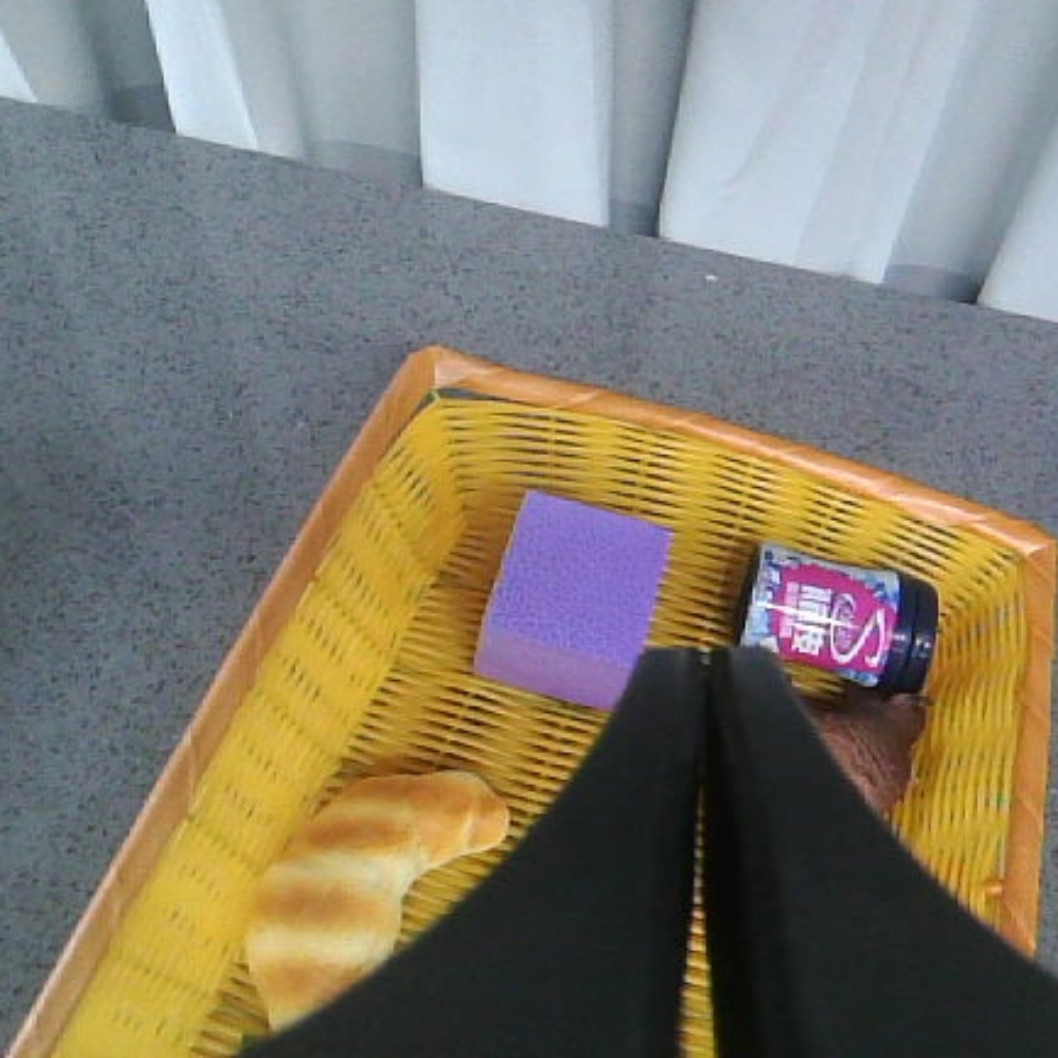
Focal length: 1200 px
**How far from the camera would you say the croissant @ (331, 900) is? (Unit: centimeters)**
39.7 centimeters

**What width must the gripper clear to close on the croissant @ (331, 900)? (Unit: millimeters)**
47 millimeters

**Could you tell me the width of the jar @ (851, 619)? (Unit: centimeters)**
4.3 centimeters

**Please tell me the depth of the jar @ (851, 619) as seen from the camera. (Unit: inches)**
19.1 inches

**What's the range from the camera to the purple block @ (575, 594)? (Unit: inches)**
17.8 inches

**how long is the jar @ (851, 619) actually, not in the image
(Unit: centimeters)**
8.0 centimeters

